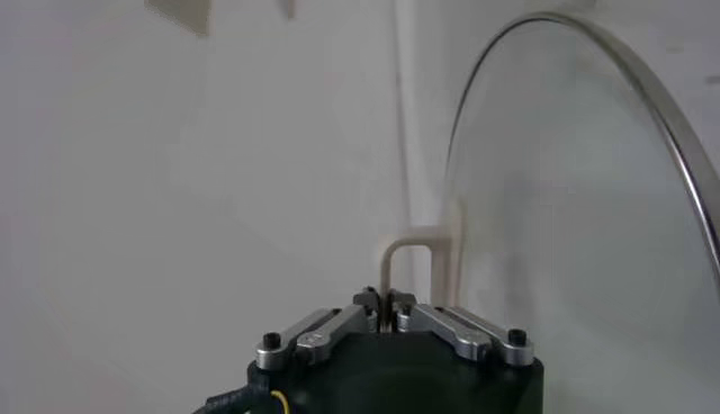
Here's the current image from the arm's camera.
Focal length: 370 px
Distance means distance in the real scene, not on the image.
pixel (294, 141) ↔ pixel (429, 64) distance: 24.7 cm.
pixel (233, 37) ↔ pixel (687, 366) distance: 57.6 cm.
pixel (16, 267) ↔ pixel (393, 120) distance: 61.0 cm.
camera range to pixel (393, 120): 55.9 cm.
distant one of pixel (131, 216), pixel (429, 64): Pixel (131, 216).
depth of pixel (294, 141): 55.4 cm.
